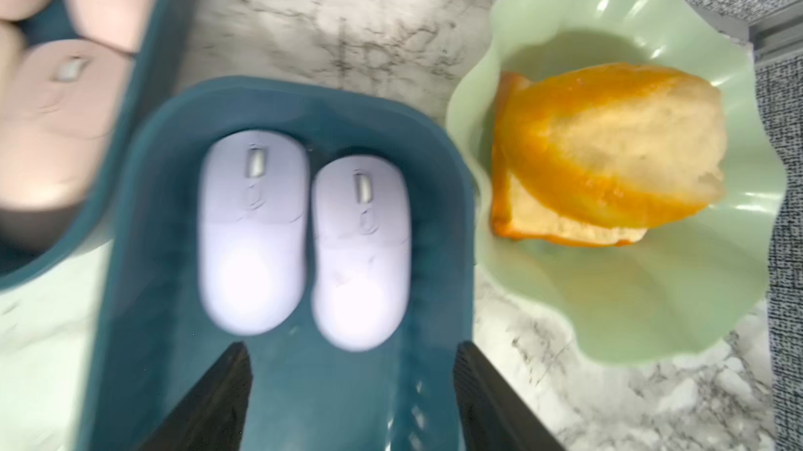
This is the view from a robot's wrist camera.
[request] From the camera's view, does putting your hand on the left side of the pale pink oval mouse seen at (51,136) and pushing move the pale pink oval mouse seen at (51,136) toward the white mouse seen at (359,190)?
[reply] Yes
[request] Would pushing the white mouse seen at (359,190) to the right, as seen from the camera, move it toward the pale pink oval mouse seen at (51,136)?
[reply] No
